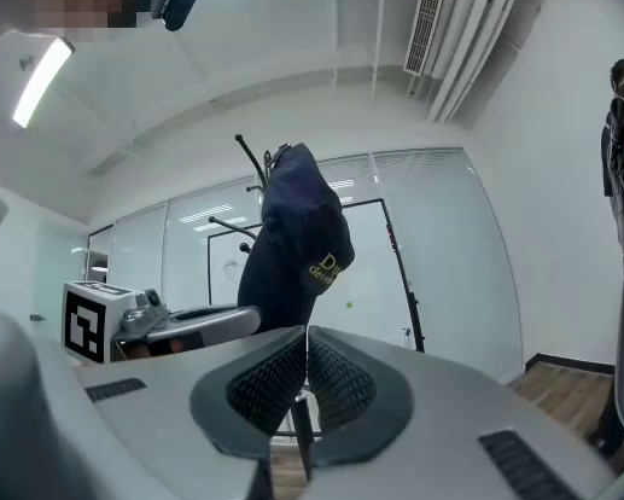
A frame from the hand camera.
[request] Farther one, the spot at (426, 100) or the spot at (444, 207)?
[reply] The spot at (426, 100).
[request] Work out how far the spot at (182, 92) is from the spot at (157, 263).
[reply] 2.01 m.
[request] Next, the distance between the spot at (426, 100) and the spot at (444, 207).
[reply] 1.44 m.
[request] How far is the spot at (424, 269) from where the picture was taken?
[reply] 1.27 m.
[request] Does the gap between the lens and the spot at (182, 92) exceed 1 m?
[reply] Yep.
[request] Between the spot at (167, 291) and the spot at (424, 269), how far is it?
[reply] 2.26 m.
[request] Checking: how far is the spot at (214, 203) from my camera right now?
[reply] 1.59 m.
